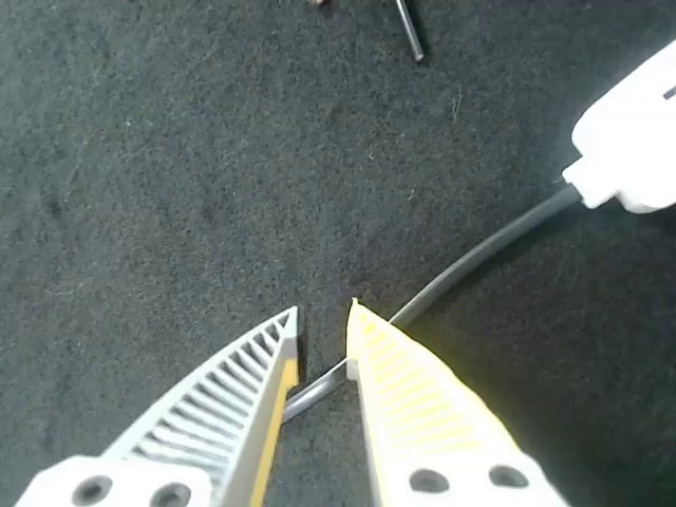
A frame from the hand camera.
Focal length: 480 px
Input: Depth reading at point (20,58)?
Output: 0.184 m
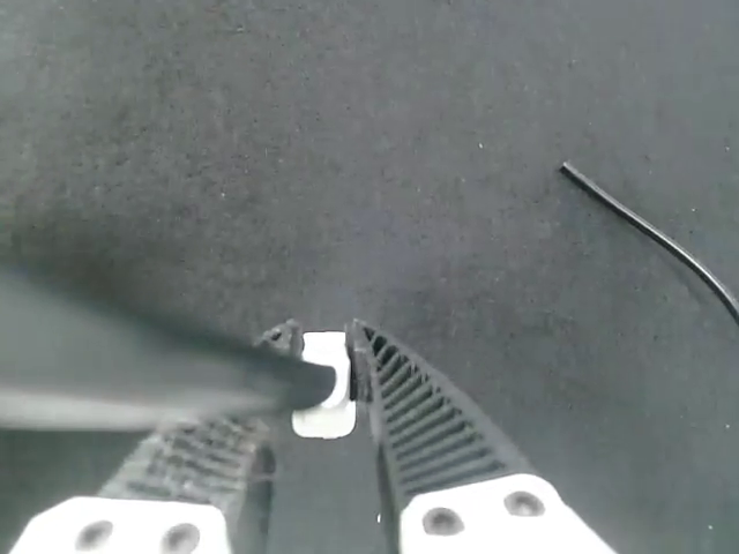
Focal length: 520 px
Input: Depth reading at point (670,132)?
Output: 0.229 m
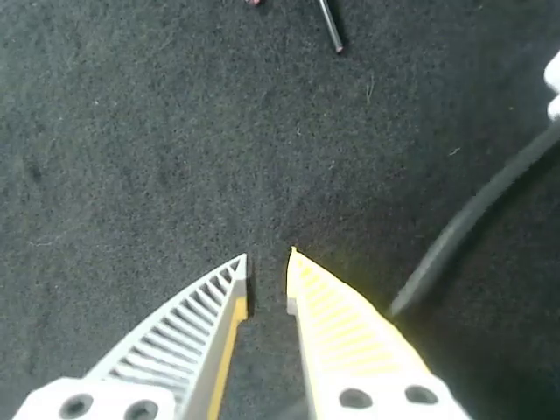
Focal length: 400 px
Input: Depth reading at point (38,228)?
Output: 0.172 m
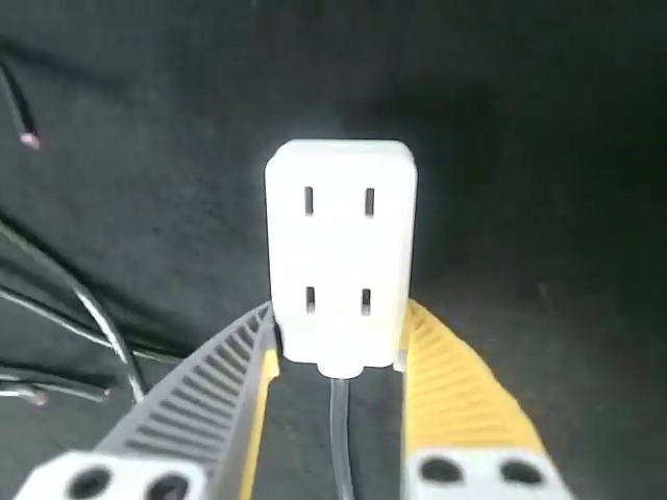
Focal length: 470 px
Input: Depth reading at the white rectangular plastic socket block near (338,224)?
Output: 0.103 m
